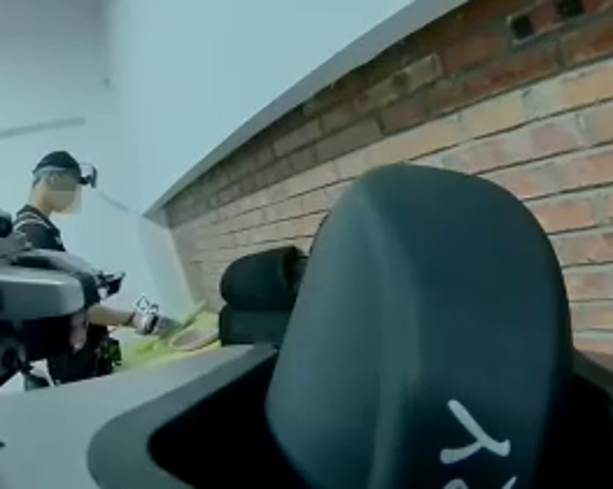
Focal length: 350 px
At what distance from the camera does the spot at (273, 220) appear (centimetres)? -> ~115.4 centimetres
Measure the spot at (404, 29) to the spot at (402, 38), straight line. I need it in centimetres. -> ~4.1 centimetres
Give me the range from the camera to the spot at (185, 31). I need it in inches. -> ~39.1 inches
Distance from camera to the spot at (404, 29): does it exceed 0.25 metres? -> yes
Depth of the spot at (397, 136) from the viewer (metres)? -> ~0.641 metres
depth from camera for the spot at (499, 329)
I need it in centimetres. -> ~6.8 centimetres
